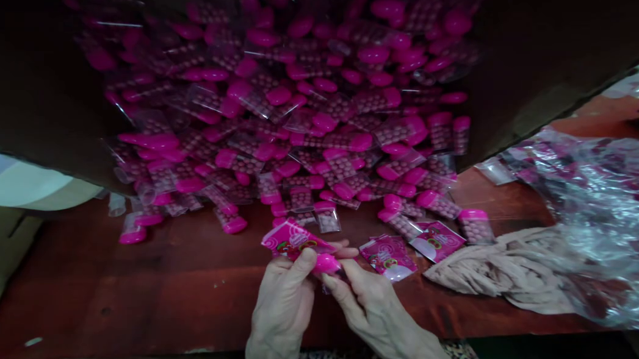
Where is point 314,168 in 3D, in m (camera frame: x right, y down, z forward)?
(-0.009, -0.024, 0.330)

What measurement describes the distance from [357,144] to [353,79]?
0.424ft

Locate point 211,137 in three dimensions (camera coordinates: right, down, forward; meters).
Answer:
(-0.164, -0.085, 0.287)

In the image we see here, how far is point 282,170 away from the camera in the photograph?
319mm

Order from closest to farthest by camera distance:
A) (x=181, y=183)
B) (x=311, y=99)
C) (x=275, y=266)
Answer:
(x=275, y=266)
(x=181, y=183)
(x=311, y=99)

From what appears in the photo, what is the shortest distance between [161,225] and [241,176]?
0.194 metres

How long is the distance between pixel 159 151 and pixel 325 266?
0.959 ft

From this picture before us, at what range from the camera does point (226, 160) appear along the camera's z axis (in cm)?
28.0

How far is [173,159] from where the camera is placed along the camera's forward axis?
0.261 m

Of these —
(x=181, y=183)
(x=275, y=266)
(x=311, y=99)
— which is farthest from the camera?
(x=311, y=99)

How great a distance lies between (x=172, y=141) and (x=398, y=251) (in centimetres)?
38.6

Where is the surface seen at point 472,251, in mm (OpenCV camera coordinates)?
(217, 138, 282)

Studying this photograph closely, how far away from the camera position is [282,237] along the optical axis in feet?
0.585

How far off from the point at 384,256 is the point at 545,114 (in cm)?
28.9

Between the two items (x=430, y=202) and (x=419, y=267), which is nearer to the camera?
(x=419, y=267)

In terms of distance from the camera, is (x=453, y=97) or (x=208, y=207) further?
(x=208, y=207)

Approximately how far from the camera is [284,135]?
32.0cm

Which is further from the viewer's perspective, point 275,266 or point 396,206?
point 396,206

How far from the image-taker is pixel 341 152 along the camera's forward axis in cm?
32.2

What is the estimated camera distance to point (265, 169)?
340mm

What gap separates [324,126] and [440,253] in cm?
30.3

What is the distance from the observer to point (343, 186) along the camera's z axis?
31.2cm

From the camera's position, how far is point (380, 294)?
16.7 cm
